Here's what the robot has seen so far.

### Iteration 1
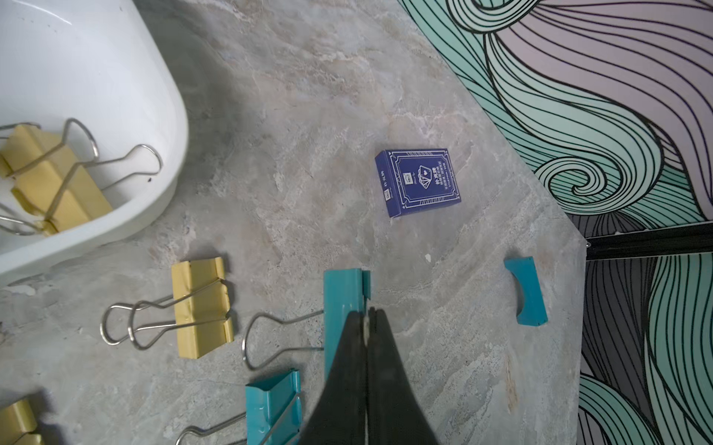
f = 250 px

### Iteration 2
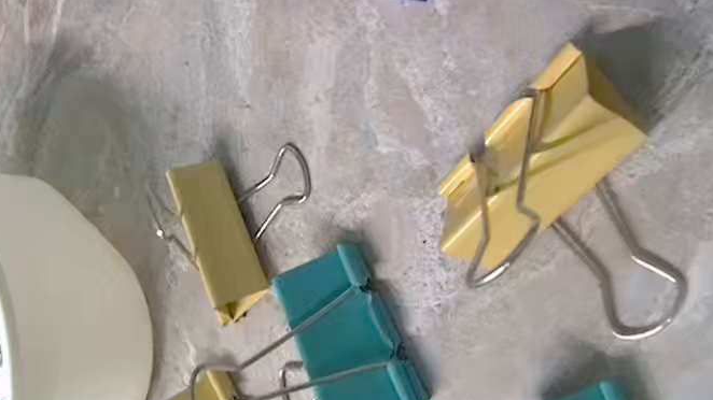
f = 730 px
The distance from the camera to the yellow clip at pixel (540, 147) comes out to 17.6 centimetres.
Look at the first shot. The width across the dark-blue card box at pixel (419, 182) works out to 6.2 centimetres.
